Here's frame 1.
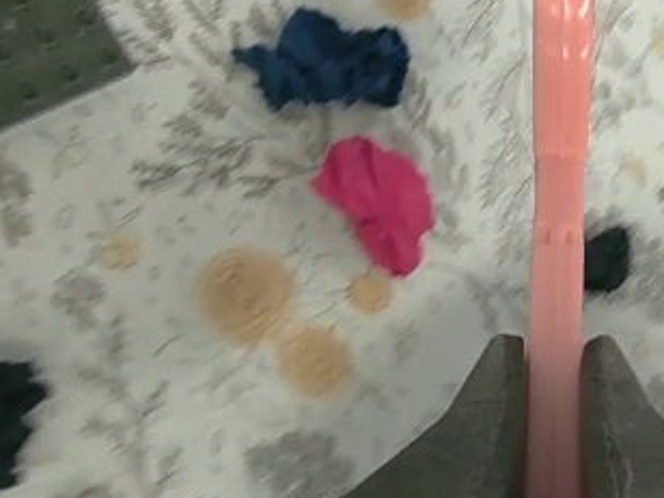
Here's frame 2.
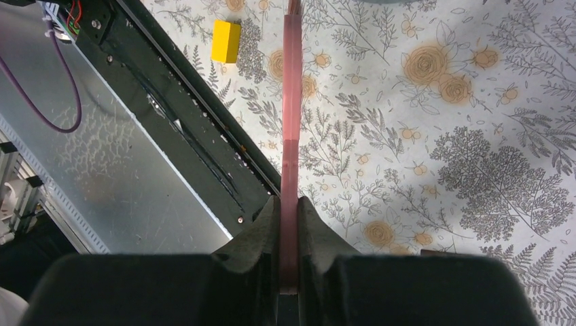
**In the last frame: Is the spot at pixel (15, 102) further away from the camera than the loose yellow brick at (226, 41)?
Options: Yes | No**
Yes

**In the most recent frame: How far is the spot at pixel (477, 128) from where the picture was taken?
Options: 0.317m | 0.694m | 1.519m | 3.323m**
0.317m

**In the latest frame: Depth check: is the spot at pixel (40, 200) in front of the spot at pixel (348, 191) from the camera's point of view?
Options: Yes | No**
No

